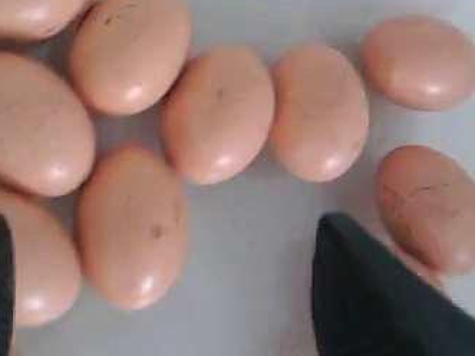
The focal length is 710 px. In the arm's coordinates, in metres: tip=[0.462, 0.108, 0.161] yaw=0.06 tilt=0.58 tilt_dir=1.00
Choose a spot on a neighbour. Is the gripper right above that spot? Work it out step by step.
Neighbour: at (40, 249)
Going straight down, the gripper lands at: (37, 205)
Offset right in the image ≈ 0.000 m
Offset up in the image ≈ -0.013 m
Image right, in the arm's axes = (cos(yaw), sin(yaw)) = (cos(0.06), sin(0.06)) = (0.998, 0.060)
Image up, in the arm's axes = (-sin(yaw), cos(yaw)) = (-0.060, 0.998)
Move = offset right · image right + offset up · image up = 0.000 · (0.998, 0.060) + (-0.013) · (-0.060, 0.998) = (0.001, -0.013) m
Goal = tip + move = (0.462, 0.108) + (0.001, -0.013) = (0.463, 0.095) m
Distance to move = √(0.001² + (-0.013)²) = 0.013 m
Lined up (within 0.02 m)? 0.013 < 0.02, so yes
